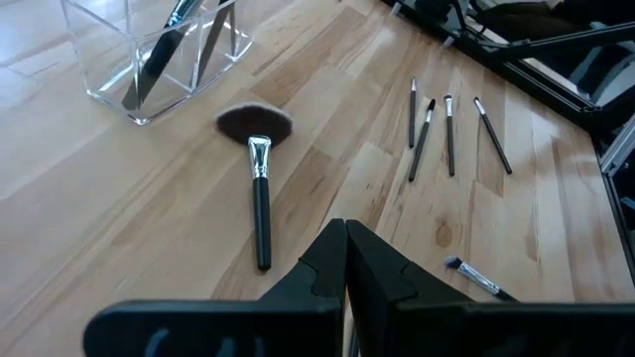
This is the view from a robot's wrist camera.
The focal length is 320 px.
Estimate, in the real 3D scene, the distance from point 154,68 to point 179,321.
248 millimetres
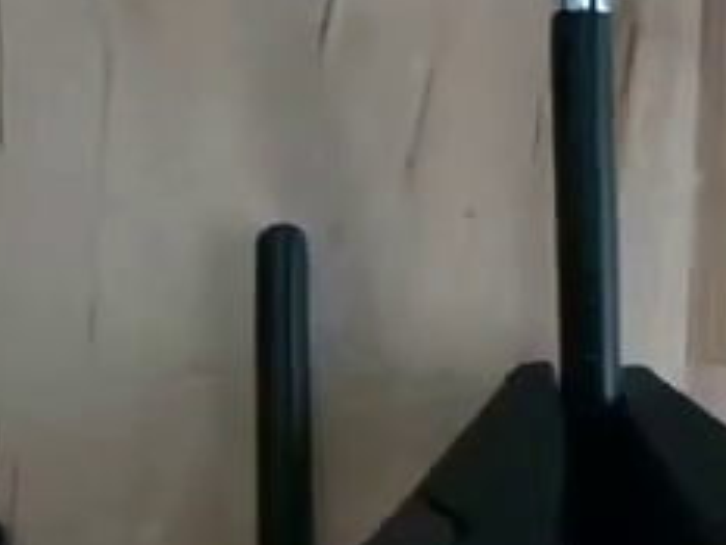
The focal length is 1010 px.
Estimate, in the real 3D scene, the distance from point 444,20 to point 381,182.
21 millimetres
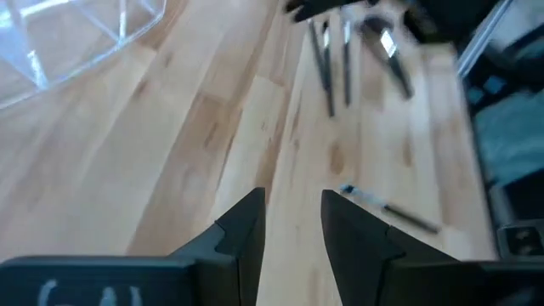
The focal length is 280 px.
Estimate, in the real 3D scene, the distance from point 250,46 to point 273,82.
47 millimetres
